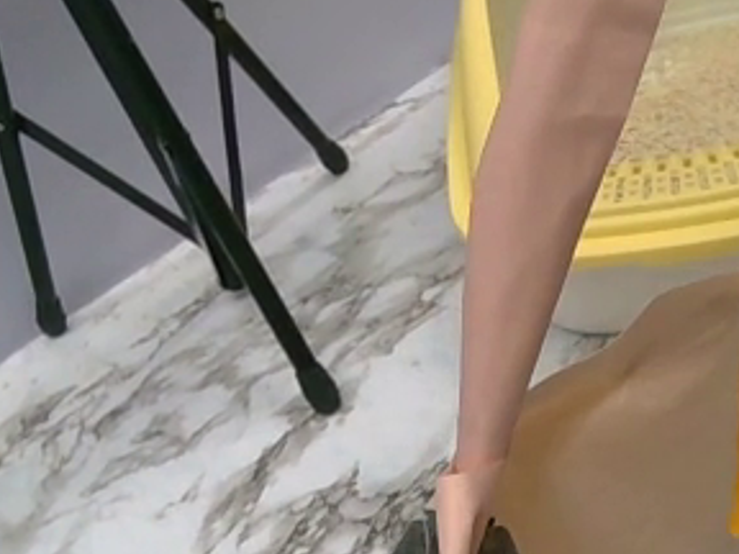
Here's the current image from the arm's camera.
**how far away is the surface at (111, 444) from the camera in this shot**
600 mm

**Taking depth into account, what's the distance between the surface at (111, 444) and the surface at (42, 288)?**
137 mm

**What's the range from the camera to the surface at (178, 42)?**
697 mm

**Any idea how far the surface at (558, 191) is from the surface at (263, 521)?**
423 mm

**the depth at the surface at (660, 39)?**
738 mm

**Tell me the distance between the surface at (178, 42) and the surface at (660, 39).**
336 mm

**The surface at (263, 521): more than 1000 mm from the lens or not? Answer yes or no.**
no

